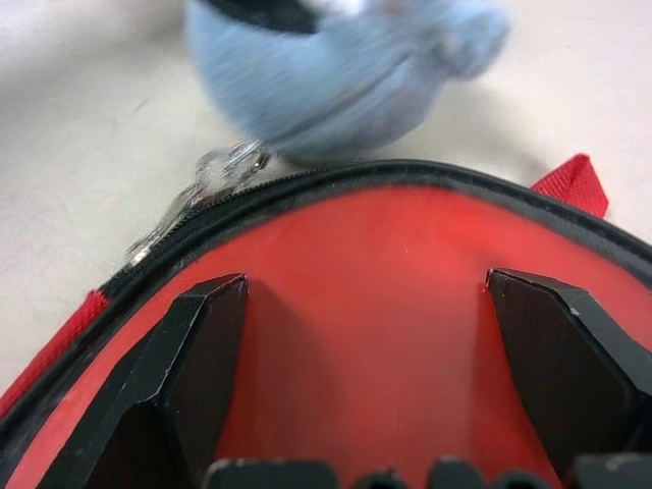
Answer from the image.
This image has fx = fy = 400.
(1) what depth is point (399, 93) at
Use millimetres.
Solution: Point (399, 93) sits about 112 millimetres away.
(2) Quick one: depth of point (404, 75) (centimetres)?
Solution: The camera is 10.7 centimetres from point (404, 75).
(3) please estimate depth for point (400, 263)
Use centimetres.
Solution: 10.8 centimetres or so.
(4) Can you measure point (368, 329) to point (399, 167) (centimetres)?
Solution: roughly 5.1 centimetres
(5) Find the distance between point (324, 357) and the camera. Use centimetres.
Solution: Around 9.4 centimetres.
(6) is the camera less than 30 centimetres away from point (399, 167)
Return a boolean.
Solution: true
